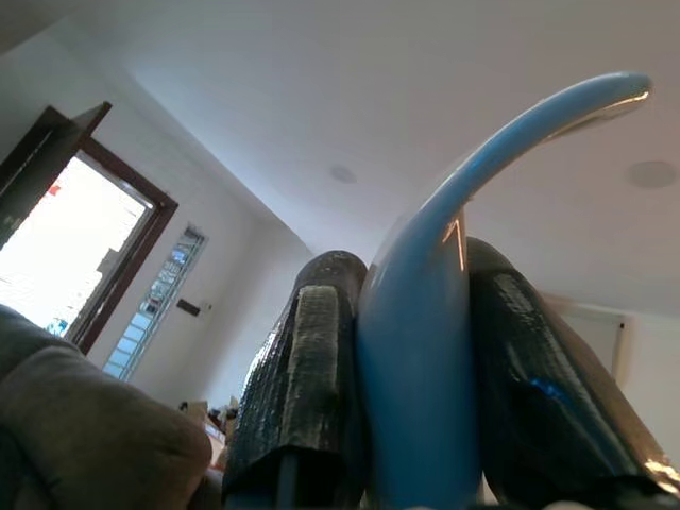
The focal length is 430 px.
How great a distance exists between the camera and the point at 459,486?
64 mm

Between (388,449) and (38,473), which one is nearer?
(388,449)

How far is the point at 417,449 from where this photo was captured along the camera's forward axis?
0.208 ft

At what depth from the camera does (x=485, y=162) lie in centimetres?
7.2

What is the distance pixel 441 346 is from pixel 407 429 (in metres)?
0.013

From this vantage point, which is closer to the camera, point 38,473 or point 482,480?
point 482,480

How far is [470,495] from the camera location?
0.064 m

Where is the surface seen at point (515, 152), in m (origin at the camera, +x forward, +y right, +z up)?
(0.074, 0.031, 0.017)

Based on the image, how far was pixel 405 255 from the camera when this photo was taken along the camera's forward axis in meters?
0.066

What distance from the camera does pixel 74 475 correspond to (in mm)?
813

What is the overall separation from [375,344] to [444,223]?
0.071ft

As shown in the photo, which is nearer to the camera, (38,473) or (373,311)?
(373,311)

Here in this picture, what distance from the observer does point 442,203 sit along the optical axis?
6.8 cm

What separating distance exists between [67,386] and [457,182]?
1.001m

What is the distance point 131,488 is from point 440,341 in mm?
920

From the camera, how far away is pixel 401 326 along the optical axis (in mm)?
65

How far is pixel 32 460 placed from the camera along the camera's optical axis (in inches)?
32.69

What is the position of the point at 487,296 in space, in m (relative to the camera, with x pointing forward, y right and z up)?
(0.068, 0.024, -0.008)

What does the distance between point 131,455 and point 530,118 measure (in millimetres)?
951

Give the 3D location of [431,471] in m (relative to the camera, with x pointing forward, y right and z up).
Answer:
(0.063, 0.014, -0.033)

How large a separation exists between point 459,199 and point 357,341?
0.029 metres
